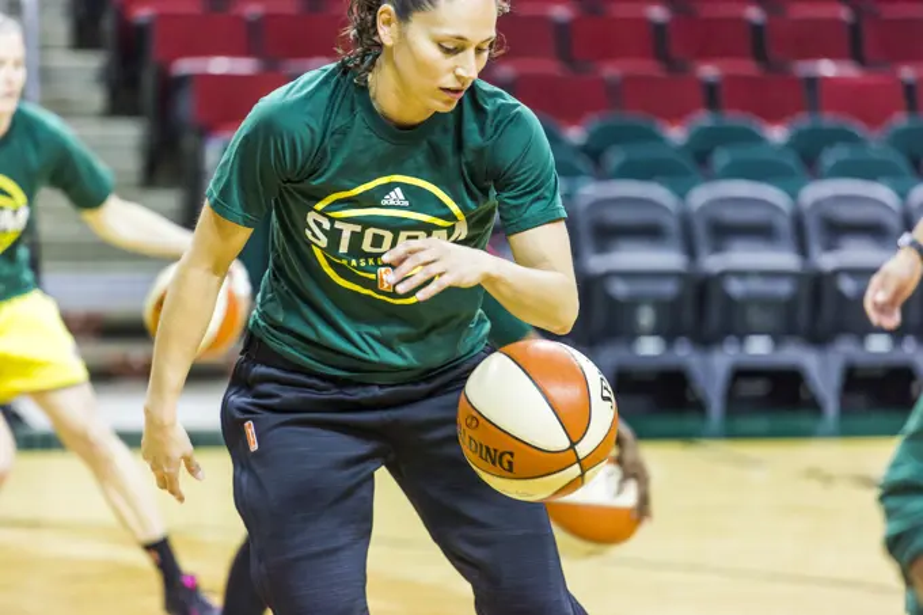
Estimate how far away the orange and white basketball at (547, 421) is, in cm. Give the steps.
Edge pixels: (537, 340), (537, 502)
Physical span ≈ 29.5 cm
Span in the image = 502 - 340 = 162 px
Focal length ≈ 2580 px
Depth = focal length * physical span / span in the image = 2580 * 29.5 / 162 = 469.8 cm
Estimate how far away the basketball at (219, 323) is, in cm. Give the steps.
Edge pixels: (143, 309), (248, 309)
Physical span ≈ 30.4 cm
Span in the image = 248 - 143 = 105 px
Depth = focal length * physical span / span in the image = 2580 * 30.4 / 105 = 747.0 cm
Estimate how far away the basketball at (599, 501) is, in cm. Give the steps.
Edge pixels: (562, 530), (634, 479)
Physical span ≈ 23.2 cm
Span in the image = sqrt((634 - 562)^2 + (530 - 479)^2) = 88 px
Depth = focal length * physical span / span in the image = 2580 * 23.2 / 88 = 680.2 cm
